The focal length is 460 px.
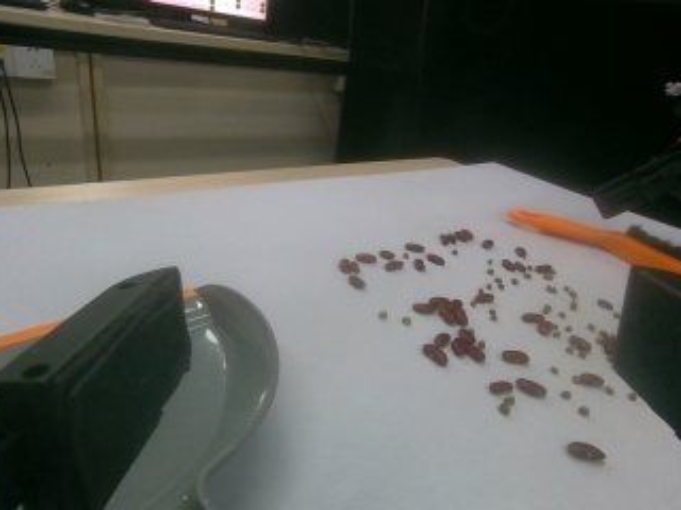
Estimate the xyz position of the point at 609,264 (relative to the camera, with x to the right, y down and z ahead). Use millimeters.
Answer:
(262, 9, 438)

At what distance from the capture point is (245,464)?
7.41 inches

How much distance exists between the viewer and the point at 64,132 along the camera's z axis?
51.91 inches

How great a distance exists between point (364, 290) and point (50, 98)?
130.9 centimetres

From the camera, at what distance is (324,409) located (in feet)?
0.723

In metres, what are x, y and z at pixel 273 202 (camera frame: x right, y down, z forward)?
(-0.064, -0.051, 0.451)

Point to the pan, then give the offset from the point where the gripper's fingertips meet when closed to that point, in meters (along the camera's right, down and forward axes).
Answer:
[226,372], offset (-0.070, 0.051, 0.119)

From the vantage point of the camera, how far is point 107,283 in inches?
11.41

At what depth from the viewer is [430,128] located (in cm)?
146.2

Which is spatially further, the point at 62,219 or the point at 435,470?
the point at 62,219

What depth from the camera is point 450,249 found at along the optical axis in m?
0.413

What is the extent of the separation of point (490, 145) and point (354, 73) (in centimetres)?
59.3

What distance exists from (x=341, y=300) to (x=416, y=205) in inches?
9.03

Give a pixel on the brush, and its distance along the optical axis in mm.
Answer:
(630, 249), 452 mm

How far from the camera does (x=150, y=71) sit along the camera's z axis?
141.5 cm

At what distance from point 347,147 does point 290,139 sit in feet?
0.770

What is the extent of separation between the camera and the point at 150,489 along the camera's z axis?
0.171m

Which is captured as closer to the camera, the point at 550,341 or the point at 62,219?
the point at 550,341

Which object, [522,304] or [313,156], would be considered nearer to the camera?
[522,304]
